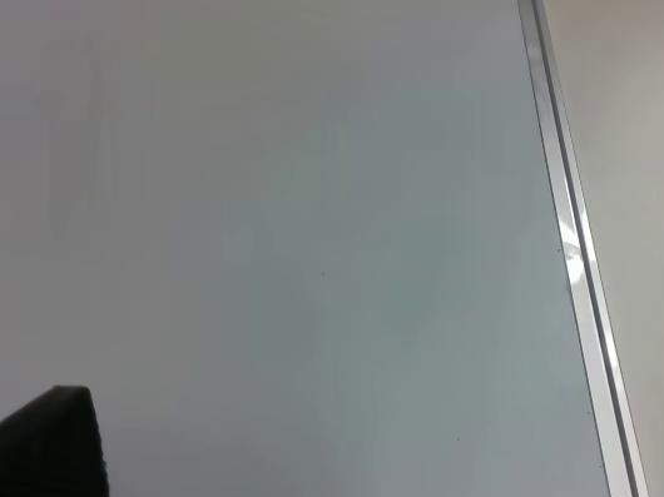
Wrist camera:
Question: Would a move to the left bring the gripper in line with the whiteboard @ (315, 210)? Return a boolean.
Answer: true

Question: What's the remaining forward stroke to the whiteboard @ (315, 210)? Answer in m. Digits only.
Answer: 0.308

